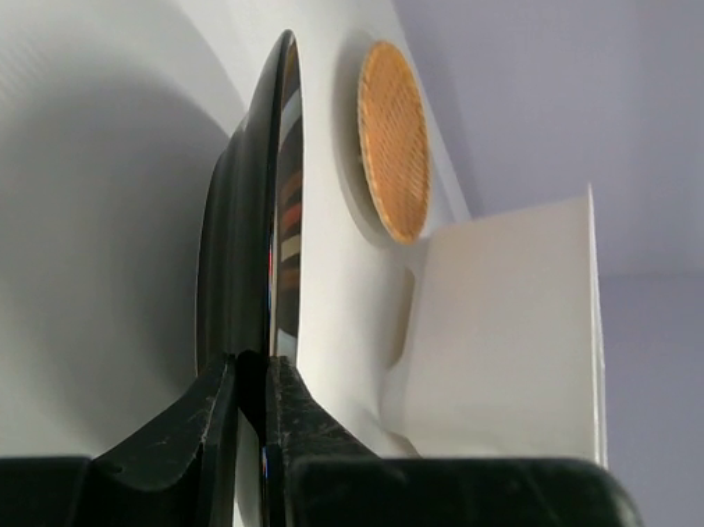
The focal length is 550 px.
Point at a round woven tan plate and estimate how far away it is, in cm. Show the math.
Position in the image: (397, 157)
Endpoints: (378, 42), (410, 242)
Span in the image = √((410 − 378)² + (242 − 42)²) = 203 px
Actual span ≈ 17.2 cm
Depth = focal length × actual span ÷ span in the image = 550 × 17.2 ÷ 203 = 46.6 cm
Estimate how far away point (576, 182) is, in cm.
75.6
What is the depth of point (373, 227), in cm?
47.7
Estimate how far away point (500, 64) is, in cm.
62.0
